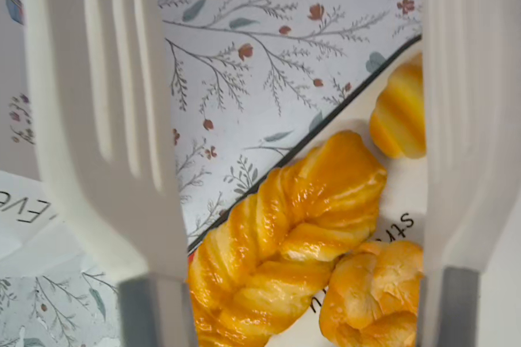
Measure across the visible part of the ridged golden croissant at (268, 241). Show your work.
Physical size ≈ 9.0 cm
Opposite edges: (234, 208), (319, 290)
Size in pixels = √((319 − 234)² + (290 − 208)²) = 118 px
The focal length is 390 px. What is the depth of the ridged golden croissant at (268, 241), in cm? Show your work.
Distance from the camera = focal length × physical size ÷ size in pixels = 390 × 9.0 ÷ 118 = 29.7 cm
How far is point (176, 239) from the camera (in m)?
0.069
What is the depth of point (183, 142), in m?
0.371
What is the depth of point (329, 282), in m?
0.288
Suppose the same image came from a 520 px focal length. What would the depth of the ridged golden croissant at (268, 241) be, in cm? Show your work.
Distance from the camera = focal length × physical size ÷ size in pixels = 520 × 9.0 ÷ 118 = 39.7 cm
